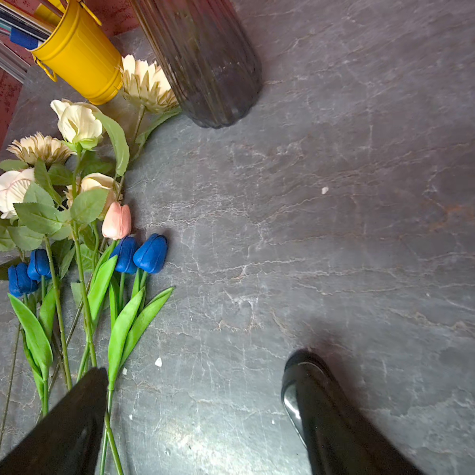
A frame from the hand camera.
By how much should the gripper move forward to bring its tips level with the blue tulip at [151, 253]?
A. 30.3 cm
B. 19.7 cm
B

Camera view: the blue tulip at [151, 253] left or right of the gripper?
A. right
B. left
B

Sideways distance, fingertips to the stem at [56, 284]?
A. right by 19.8 cm
B. left by 19.8 cm
B

Estimate the left/right move needed to align the gripper with the pink tulip at [117, 223].
A. left by 10.4 cm
B. right by 10.4 cm
A

How much reach is still needed along the approach axis to get level with the pink tulip at [117, 223]?
A. 34.0 cm
B. 24.2 cm
B

